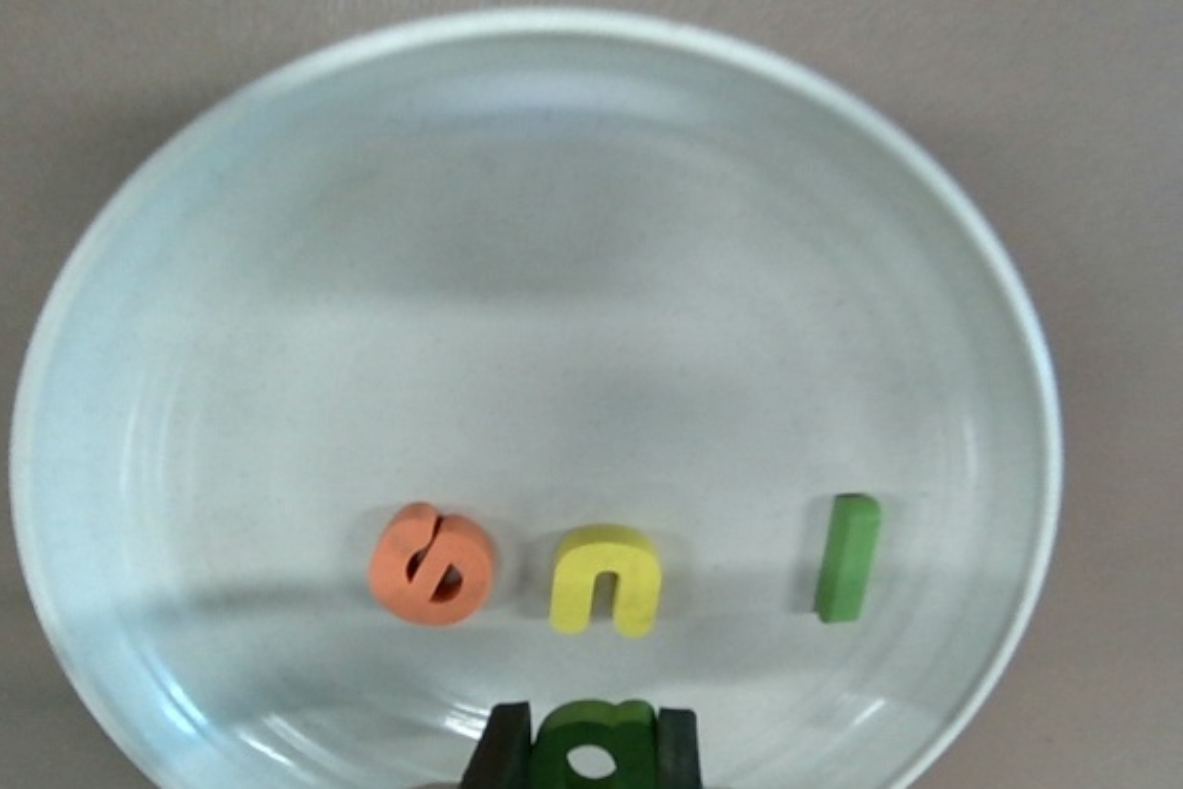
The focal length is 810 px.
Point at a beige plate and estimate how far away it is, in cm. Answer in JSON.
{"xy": [961, 332], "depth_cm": 15.9}
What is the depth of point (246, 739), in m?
0.180
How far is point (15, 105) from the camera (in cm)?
14.0
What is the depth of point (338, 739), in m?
0.191
